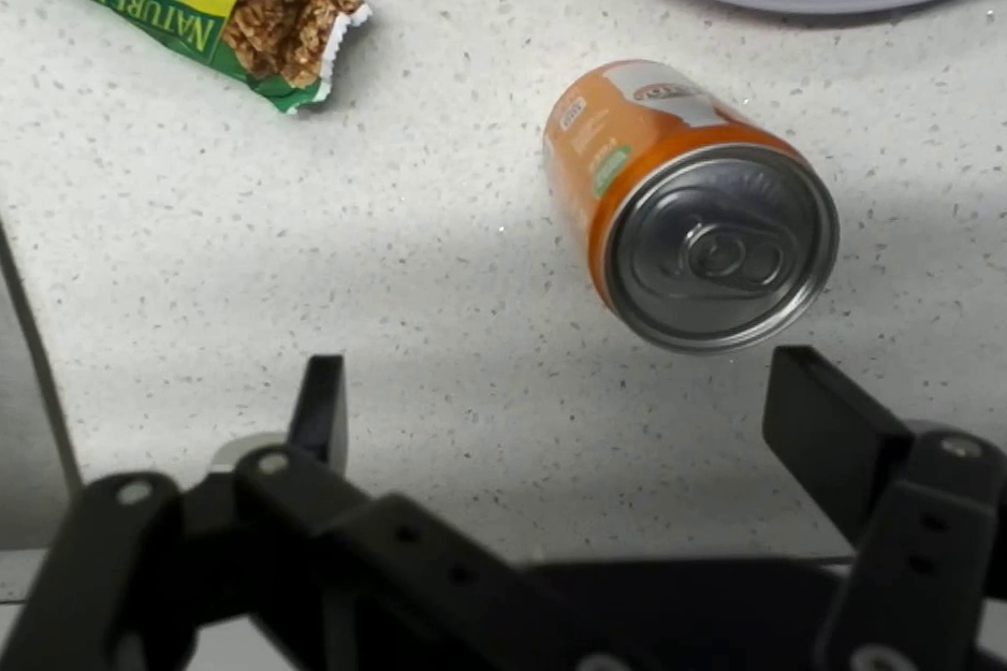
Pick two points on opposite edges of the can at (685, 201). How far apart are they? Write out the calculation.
True size ≈ 5.4 cm
Edges: (614, 313), (741, 115)
Apparent size = sqrt((741 - 614)^2 + (313 - 115)^2) = 235 px
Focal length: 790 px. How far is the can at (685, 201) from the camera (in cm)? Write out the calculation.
Distance from the camera = focal length * true size / apparent size = 790 * 5.4 / 235 = 18.2 cm
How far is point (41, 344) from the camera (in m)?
0.319
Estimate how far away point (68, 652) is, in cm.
8.2
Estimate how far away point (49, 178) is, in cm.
28.8
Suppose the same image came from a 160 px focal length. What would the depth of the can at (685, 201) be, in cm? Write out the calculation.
Distance from the camera = focal length * true size / apparent size = 160 * 5.4 / 235 = 3.7 cm
